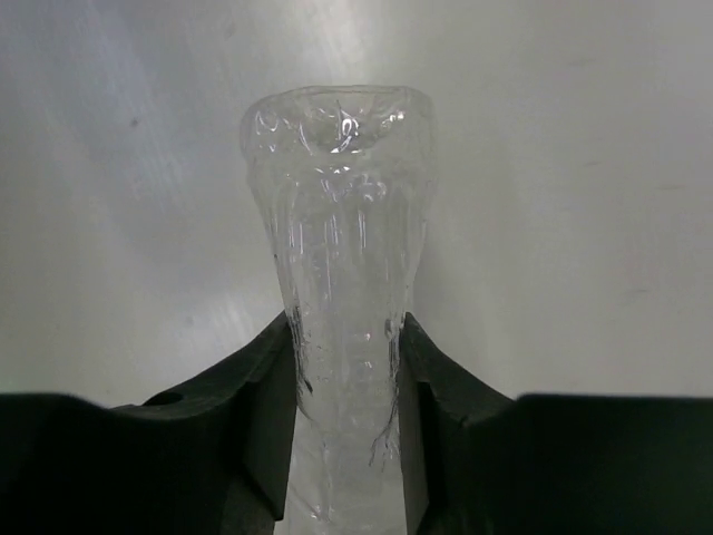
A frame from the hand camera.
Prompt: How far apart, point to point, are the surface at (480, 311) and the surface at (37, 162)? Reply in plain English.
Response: Roughly 23.2 centimeters.

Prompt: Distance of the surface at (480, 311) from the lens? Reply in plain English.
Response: The surface at (480, 311) sits about 22.8 centimeters away.

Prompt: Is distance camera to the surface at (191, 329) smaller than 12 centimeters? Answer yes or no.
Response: no

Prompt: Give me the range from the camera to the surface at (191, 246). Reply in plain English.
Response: About 21.9 centimeters from the camera.

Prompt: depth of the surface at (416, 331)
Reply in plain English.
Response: Maybe 12.0 centimeters.

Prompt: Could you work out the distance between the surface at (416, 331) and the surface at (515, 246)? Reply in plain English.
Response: About 12.1 centimeters apart.

